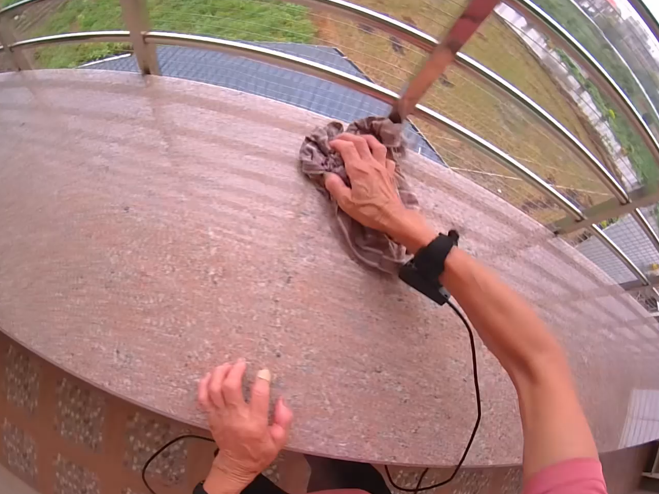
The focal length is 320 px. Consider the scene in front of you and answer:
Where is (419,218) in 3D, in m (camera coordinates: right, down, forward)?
(0.105, -0.035, 0.364)

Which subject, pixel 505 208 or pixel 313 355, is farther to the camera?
pixel 505 208

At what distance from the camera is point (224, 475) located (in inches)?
11.20

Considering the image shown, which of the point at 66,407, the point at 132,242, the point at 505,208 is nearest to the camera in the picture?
the point at 132,242

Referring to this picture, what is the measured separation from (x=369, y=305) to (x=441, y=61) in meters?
0.32

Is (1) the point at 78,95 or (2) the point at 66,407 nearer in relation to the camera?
(1) the point at 78,95

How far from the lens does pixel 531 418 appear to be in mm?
197

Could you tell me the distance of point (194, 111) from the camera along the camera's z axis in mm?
416

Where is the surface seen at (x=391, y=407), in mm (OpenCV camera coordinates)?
(81, 209, 370)

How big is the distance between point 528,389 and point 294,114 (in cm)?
46.4

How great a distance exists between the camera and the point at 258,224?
39.4 cm

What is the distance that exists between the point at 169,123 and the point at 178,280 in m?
0.24

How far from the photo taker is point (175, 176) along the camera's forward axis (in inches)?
15.04

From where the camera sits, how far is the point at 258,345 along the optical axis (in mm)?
354

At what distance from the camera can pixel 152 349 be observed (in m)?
0.32

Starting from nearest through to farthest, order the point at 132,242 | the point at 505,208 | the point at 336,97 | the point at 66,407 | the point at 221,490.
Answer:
1. the point at 221,490
2. the point at 132,242
3. the point at 336,97
4. the point at 505,208
5. the point at 66,407

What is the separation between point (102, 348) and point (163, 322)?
0.09 meters

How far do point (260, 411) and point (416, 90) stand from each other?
43.7 centimetres

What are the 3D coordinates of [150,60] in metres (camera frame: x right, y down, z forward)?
(-0.289, -0.317, 0.392)

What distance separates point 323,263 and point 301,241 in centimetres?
3.9

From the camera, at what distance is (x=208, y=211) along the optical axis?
0.38m

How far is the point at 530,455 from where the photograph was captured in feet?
0.56
